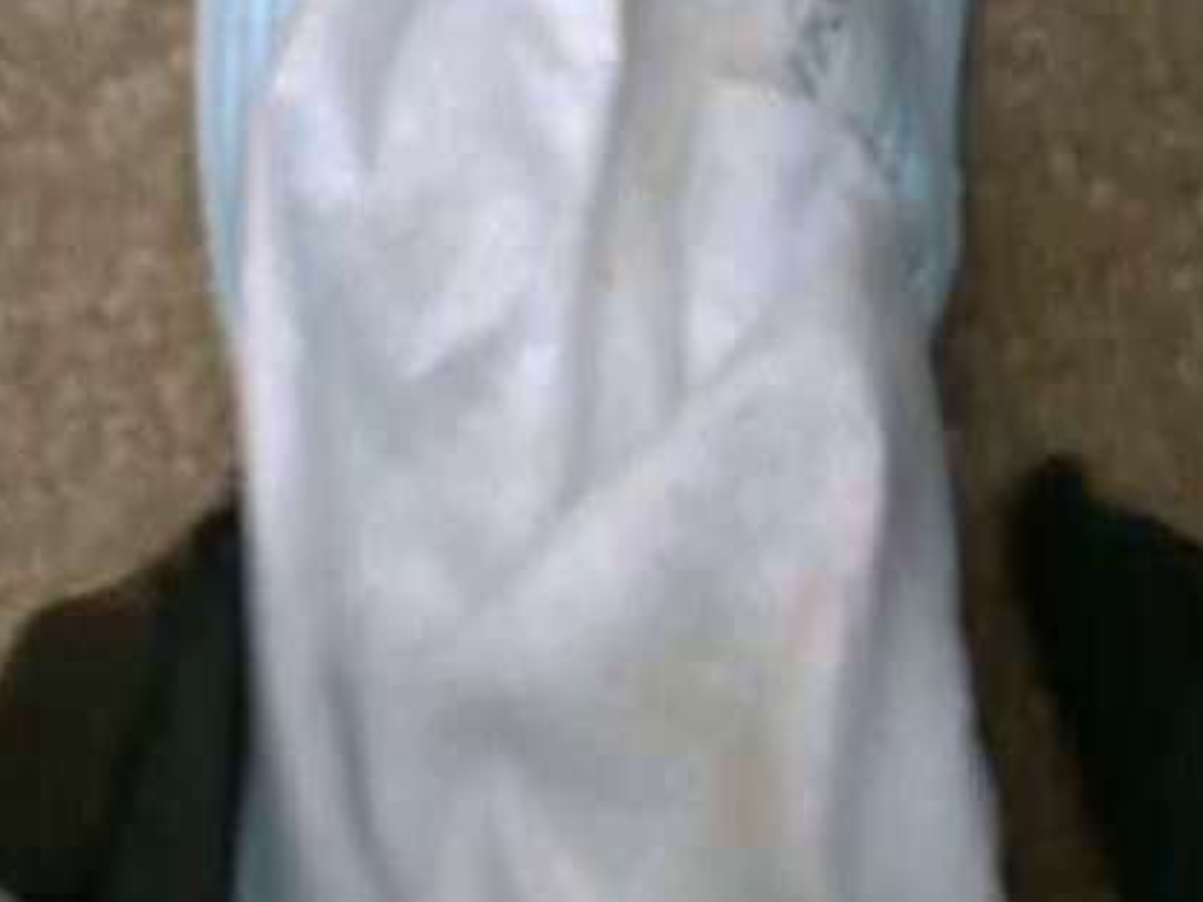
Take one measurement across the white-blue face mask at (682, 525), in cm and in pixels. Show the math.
Actual size ≈ 5.7 cm
Opposite edges: (252, 553), (947, 508)
Size in the image = √((947 − 252)² + (553 − 508)²) = 696 px
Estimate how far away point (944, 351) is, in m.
0.127
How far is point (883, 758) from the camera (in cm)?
10.4
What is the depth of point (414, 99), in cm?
12.5
